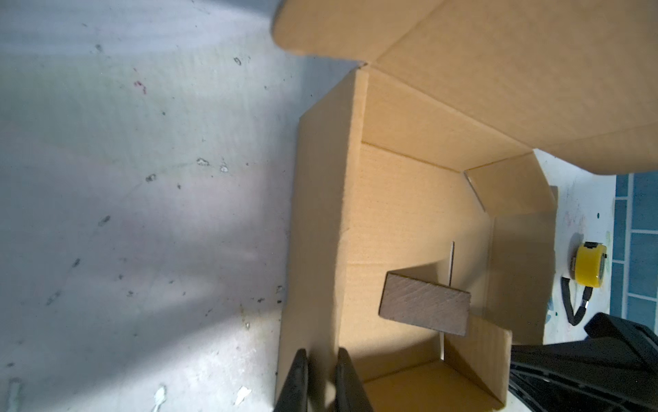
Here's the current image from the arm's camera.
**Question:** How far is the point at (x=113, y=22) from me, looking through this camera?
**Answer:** around 0.090 meters

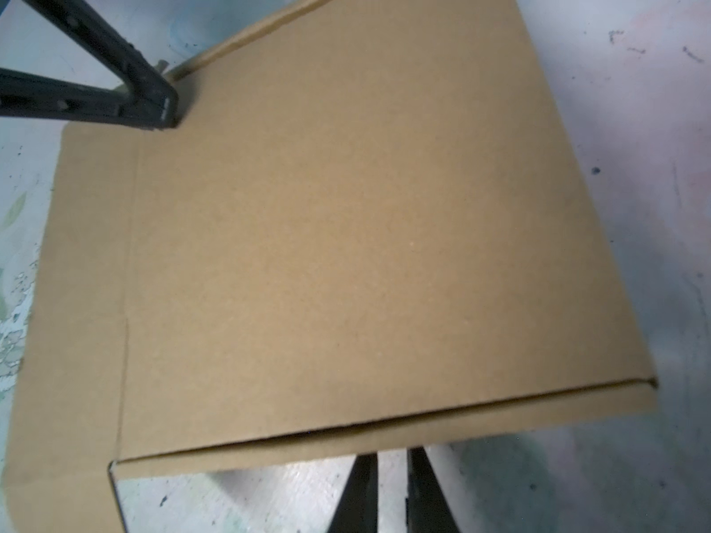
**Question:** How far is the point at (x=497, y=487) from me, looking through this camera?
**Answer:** around 0.102 meters

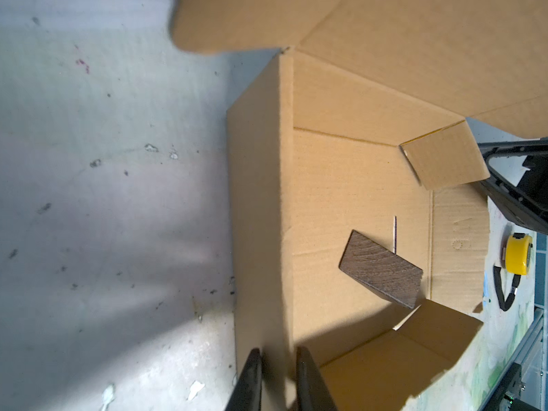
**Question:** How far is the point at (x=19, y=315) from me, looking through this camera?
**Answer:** around 0.081 meters

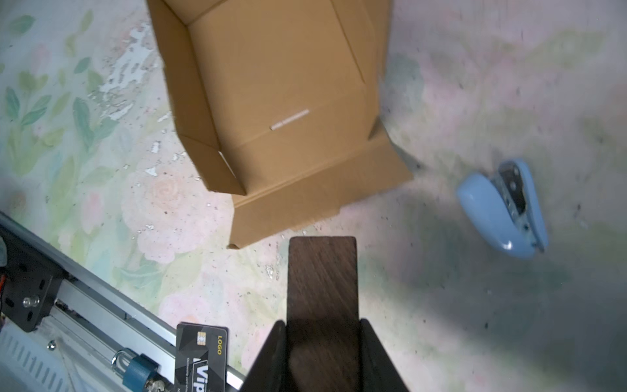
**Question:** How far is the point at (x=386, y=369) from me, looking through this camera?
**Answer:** around 0.066 meters

